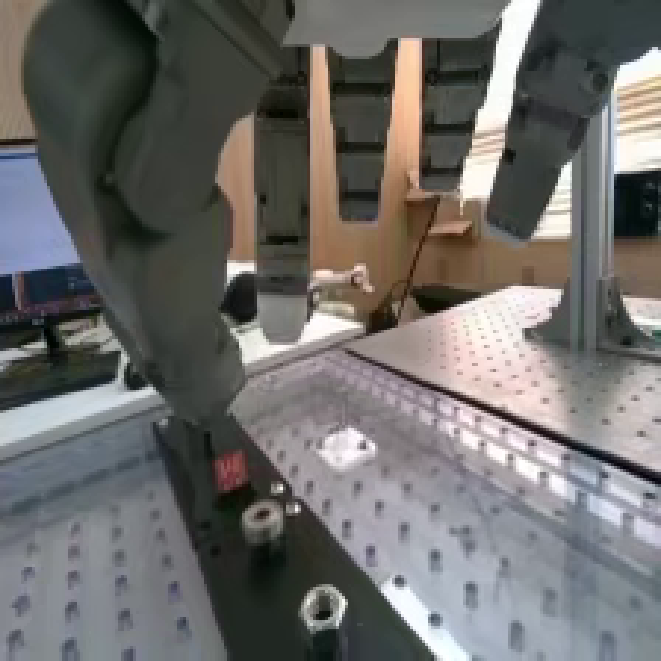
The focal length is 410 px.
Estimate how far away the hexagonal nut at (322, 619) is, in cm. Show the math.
True size: about 1.8 cm
Edge pixels: (299, 618), (343, 621)
Size in pixels = sqrt((343 - 299)^2 + (621 - 618)^2) = 44 px
Depth = focal length * true size / size in pixels = 410 * 1.8 / 44 = 16.8 cm
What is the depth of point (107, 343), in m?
1.039
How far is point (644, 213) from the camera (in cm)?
207.9
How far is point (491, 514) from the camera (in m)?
0.242
